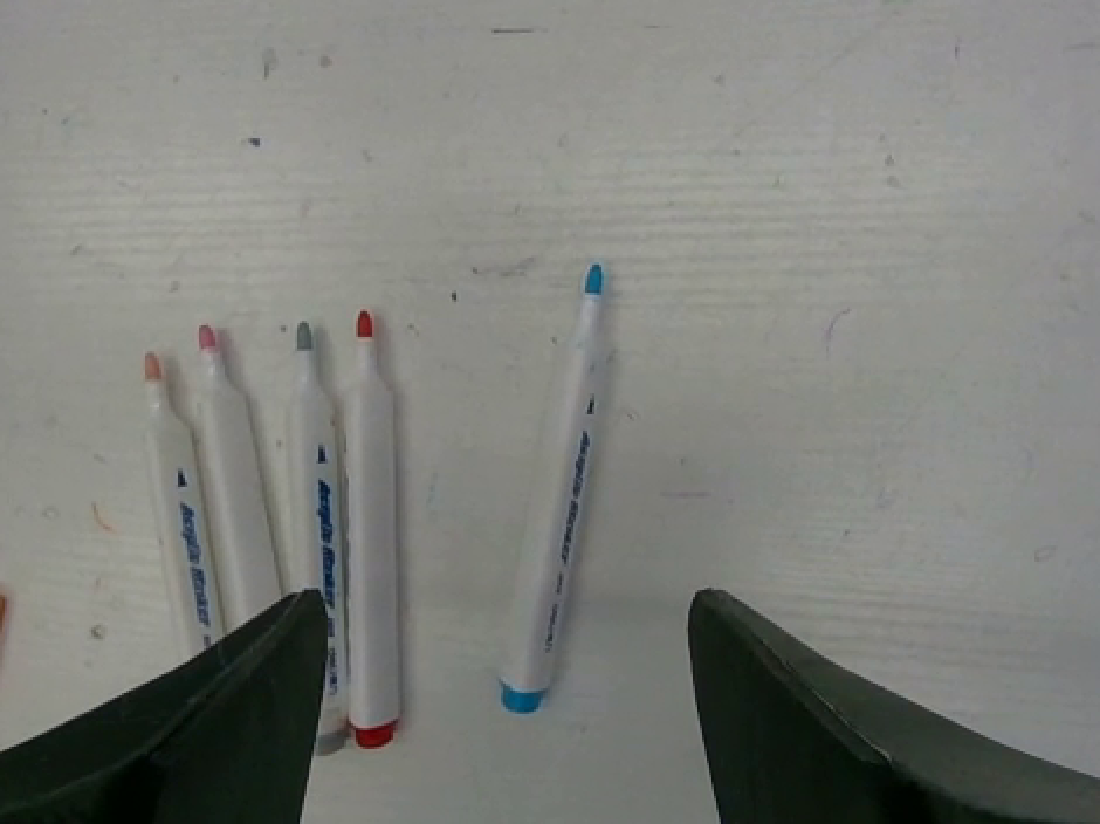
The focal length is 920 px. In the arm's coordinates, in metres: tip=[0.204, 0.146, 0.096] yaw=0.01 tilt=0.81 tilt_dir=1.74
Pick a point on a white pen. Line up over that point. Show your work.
White pen: pixel (555, 509)
Spot straight below the gripper: (562, 509)
Error right in the image ~ -0.001 m
Error up in the image ~ 0.001 m
Image right, in the arm's axes = (cos(yaw), sin(yaw)) = (cos(0.01), sin(0.01)) = (1.000, 0.010)
Image up, in the arm's axes = (-sin(yaw), cos(yaw)) = (-0.010, 1.000)
Move = error right * image right + error up * image up = -0.001 * (1.000, 0.010) + 0.001 * (-0.010, 1.000) = (-0.001, 0.001) m
New position = tip + move = (0.204, 0.146) + (-0.001, 0.001) = (0.203, 0.147) m
Distance to move = sqrt((-0.001)**2 + 0.001**2) = 0.001 m
Already lined up (within 0.02 m)? 0.001 < 0.02, so yes
